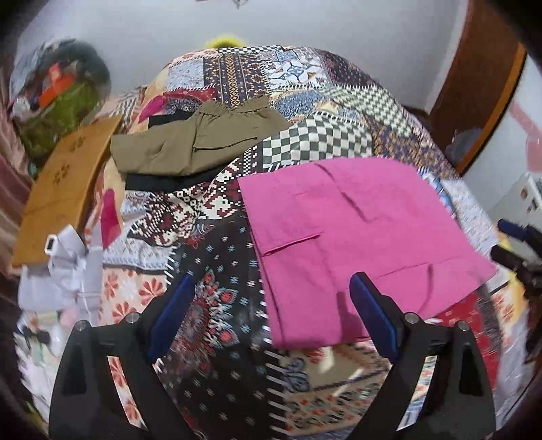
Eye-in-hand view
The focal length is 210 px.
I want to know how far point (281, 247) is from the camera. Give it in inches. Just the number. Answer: 6.3
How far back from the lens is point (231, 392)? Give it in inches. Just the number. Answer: 4.1
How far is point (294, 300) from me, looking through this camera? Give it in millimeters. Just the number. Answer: 133
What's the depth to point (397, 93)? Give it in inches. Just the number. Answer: 58.8
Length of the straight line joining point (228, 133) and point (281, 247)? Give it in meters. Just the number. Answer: 0.275
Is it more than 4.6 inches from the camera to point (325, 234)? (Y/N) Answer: Y.
